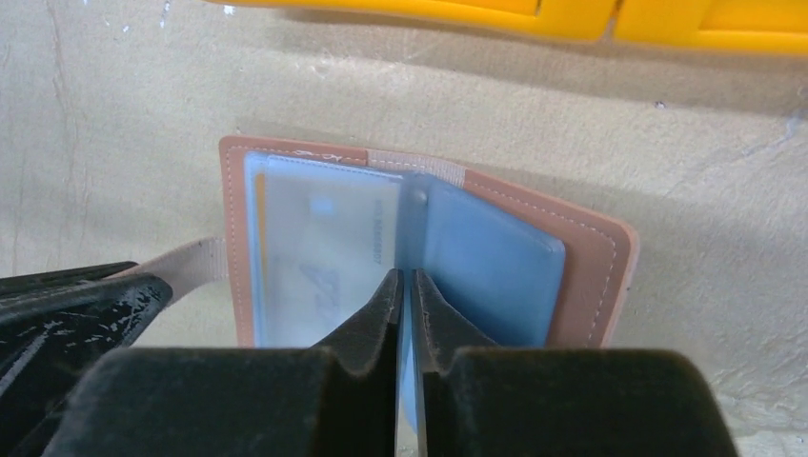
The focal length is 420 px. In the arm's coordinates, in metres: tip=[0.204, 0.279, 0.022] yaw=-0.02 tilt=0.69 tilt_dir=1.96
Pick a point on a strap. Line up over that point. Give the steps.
Strap: pixel (191, 266)
Spot straight below the gripper: (418, 265)
Offset right in the picture ≈ -0.086 m
Offset up in the picture ≈ 0.000 m
Picture right, in the arm's axes = (cos(yaw), sin(yaw)) = (cos(-0.02), sin(-0.02)) = (1.000, -0.020)
Picture up, in the arm's axes = (-sin(yaw), cos(yaw)) = (0.020, 1.000)
Move = offset right × picture right + offset up × picture up = -0.086 × (1.000, -0.020) + 0.000 × (0.020, 1.000) = (-0.086, 0.002) m
Goal = tip + move = (0.204, 0.279) + (-0.086, 0.002) = (0.118, 0.281) m
Length of the move = √((-0.086)² + 0.002²) = 0.086 m
Lined up to begin with (within 0.02 m)? 0.086 ≥ 0.02, so no
